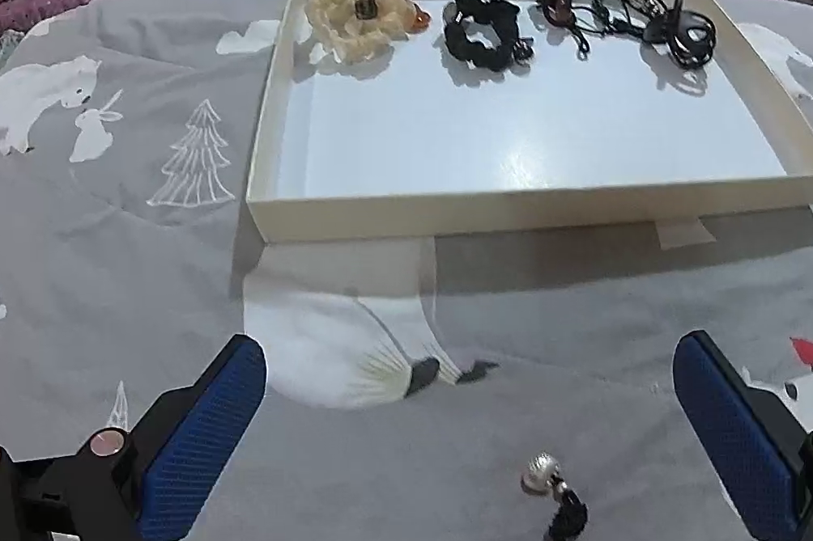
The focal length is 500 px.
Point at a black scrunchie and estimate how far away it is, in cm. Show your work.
Location: (495, 14)
Edge pixels: (444, 26), (531, 41)
Size in pixels = sqrt((531 - 444)^2 + (41 - 26)^2) = 88 px
Actual size ≈ 6.0 cm
Distance from the camera = focal length * actual size / size in pixels = 500 * 6.0 / 88 = 34.1 cm
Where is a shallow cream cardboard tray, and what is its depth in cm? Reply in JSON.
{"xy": [410, 141], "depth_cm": 27.4}
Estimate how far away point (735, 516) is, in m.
0.161
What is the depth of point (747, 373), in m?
0.202
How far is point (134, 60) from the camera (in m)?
0.307
